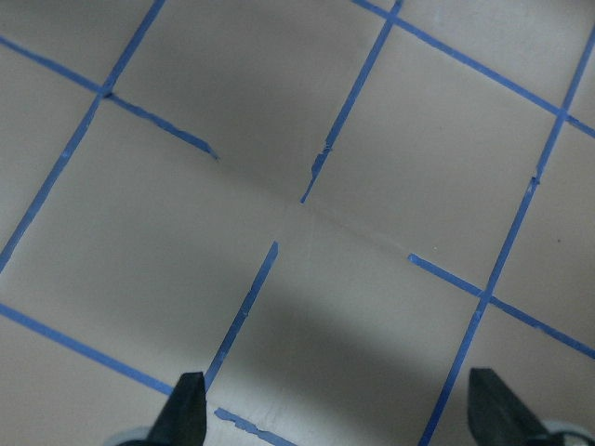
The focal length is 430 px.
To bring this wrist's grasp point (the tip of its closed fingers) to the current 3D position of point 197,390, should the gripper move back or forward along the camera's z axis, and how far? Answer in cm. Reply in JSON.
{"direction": "back", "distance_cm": 2.5}

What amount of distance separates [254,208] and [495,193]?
282 millimetres

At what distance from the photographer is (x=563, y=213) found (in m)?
0.51

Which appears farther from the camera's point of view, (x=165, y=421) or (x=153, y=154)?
(x=153, y=154)

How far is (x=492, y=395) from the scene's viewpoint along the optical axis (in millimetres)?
126

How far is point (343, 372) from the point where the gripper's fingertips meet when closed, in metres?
0.32

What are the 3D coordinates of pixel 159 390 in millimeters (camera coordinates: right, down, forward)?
(-142, 168, 436)

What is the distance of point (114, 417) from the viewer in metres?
0.43

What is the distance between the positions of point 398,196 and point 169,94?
27.6cm

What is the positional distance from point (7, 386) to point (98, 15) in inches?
15.49

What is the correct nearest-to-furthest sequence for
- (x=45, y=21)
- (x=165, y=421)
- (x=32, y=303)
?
1. (x=165, y=421)
2. (x=32, y=303)
3. (x=45, y=21)

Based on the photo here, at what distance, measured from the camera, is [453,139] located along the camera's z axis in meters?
0.50

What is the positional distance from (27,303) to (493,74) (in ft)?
1.88

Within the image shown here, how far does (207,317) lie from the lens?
1.474 ft

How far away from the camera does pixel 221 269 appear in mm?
456

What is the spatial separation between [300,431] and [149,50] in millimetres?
438

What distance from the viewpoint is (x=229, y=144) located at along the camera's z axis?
0.47 m

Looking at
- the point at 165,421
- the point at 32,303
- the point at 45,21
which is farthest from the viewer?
the point at 45,21

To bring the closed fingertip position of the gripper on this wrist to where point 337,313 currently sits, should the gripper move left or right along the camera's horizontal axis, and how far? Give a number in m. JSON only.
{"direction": "right", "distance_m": 0.028}

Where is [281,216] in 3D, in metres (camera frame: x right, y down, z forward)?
(-0.020, -0.009, 0.469)

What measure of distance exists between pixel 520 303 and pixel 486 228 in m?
0.09

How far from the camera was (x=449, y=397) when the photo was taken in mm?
473

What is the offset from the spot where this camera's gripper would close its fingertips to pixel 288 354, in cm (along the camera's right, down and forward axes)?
(-2.4, 8.0, 29.6)

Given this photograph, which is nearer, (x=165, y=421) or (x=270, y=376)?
(x=165, y=421)

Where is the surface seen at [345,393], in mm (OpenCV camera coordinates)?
(48, 180, 459)

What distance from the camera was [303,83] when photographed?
0.49m

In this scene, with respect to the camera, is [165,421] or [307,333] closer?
[165,421]
